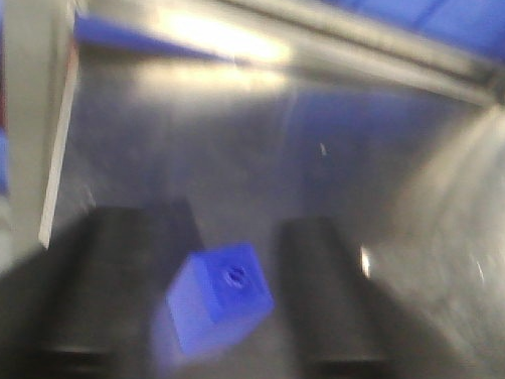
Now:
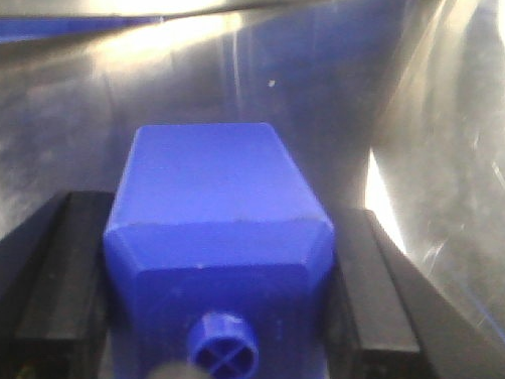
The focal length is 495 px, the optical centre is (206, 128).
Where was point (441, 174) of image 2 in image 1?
[435, 272]
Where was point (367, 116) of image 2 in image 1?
[392, 203]
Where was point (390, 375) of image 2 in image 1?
on the gripper
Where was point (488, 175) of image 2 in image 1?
[473, 286]
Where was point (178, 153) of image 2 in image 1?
hidden
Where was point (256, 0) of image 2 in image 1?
[329, 70]
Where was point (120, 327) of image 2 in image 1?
on the gripper
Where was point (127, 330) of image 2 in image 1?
on the gripper
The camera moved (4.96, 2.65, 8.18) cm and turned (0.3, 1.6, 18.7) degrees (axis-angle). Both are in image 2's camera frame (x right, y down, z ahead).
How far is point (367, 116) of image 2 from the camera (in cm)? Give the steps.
Match in image 1: (392, 203)
Lens distortion: small
With the camera's turn undone = (392, 203) rotated by (-0.3, -1.6, -18.7) degrees = (391, 144)
Disparity in y = 144 - 116 = 28 px
Pixels from centre = 144 - 128 = 16 px
Depth = (focal length * move down - pixels from centre * move ahead) / disparity = (495 * 2.65 - 16 * 8.18) / 28 = (1311.75 - 130.88) / 28 = 1180.87 / 28 = 42.2 cm
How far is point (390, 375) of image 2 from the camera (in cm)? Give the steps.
Match in image 1: it moves with the camera, so can't triangulate
Depth: about 6.8 cm
